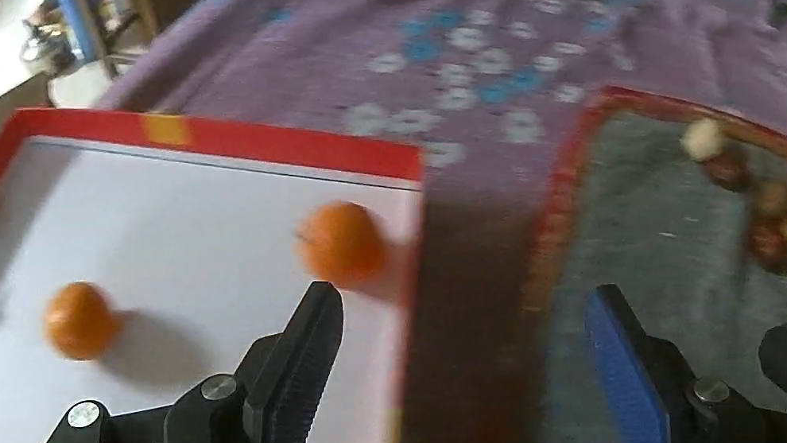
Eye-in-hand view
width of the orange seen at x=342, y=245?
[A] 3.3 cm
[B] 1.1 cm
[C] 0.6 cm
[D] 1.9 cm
A
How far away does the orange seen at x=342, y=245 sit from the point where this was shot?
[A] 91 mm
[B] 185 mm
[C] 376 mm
B
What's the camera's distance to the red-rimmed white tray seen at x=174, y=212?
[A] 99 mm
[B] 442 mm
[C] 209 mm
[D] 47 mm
C
